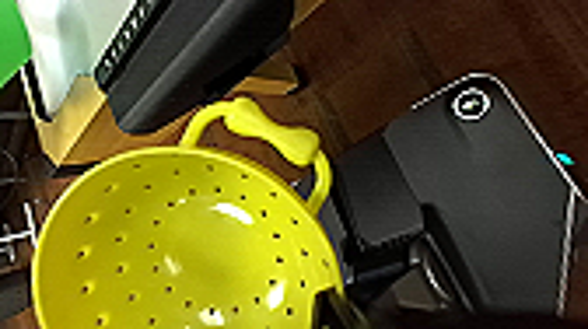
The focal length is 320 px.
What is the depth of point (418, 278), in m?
0.51
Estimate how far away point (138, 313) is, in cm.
15.5
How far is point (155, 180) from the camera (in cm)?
15.3
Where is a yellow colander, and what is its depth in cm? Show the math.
Position in the image: (183, 246)
Opposite edges: (54, 213), (316, 213)
Span in the image = 316 − 54 = 262 px
Physical span ≈ 12.2 cm
Distance from the camera = focal length × physical span / span in the image = 320 × 12.2 / 262 = 14.9 cm
